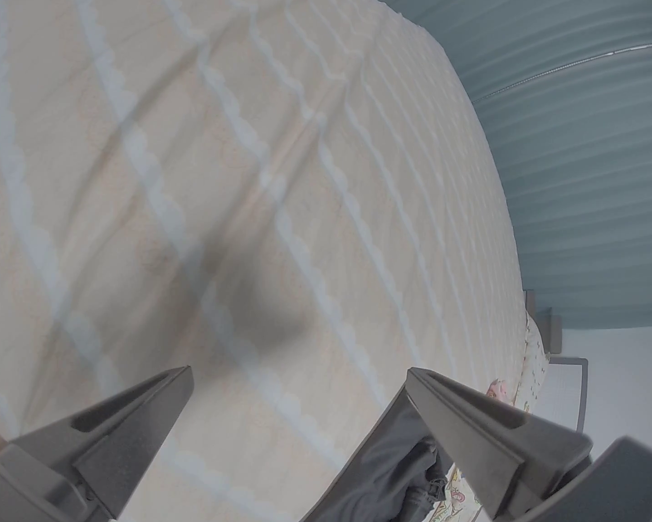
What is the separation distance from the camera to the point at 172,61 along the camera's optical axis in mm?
116

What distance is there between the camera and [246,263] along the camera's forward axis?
14.8 cm

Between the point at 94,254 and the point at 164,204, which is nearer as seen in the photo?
the point at 94,254

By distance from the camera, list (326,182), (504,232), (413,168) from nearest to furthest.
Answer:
1. (326,182)
2. (413,168)
3. (504,232)

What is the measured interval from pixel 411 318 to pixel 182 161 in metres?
0.276

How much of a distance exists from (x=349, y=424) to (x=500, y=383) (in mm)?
664

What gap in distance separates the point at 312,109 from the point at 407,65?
390mm

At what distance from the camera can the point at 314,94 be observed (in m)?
0.205

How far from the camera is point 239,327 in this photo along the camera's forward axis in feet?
0.459

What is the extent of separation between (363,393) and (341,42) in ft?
1.426

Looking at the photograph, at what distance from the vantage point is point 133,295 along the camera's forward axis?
0.328 ft

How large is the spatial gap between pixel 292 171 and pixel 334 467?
0.266 m

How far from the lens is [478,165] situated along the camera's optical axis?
0.625 m

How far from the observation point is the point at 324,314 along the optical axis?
0.188 m

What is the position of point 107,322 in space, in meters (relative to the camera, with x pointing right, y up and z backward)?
(-0.112, -0.033, -0.089)

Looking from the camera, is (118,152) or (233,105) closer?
(118,152)

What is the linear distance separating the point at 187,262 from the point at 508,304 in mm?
989

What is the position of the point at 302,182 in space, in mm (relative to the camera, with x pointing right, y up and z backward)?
(-19, 64, -184)

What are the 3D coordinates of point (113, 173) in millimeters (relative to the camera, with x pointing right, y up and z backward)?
(-118, 50, -95)

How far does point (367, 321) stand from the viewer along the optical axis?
22.1 centimetres

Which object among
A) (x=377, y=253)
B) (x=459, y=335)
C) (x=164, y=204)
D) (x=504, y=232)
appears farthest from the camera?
(x=504, y=232)

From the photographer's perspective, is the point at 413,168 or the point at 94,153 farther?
the point at 413,168

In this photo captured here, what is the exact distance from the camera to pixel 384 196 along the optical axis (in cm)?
25.7
